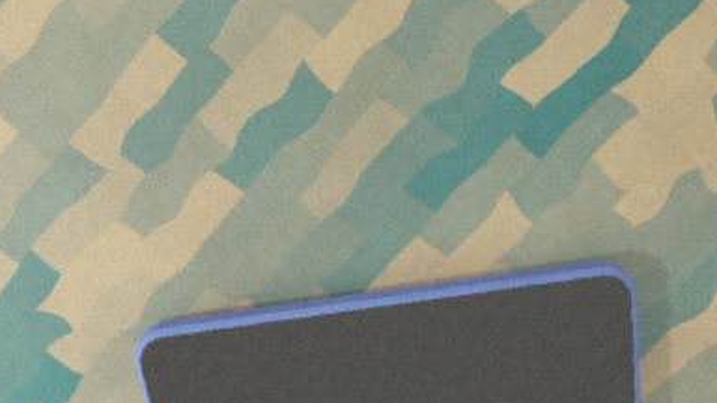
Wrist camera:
How far into the scene is the phone near (x=394, y=396), counting from the camera?
=> 242 millimetres
distance from camera to the spot at (x=264, y=125)?
=> 224 millimetres
Work out how far the spot at (x=40, y=222) is from the camera's viewpoint.
=> 231 millimetres
please estimate depth for the spot at (x=506, y=277)
=> 236 millimetres
how far is the phone near (x=394, y=396) from the spot at (x=310, y=316) in real life
=> 37 millimetres
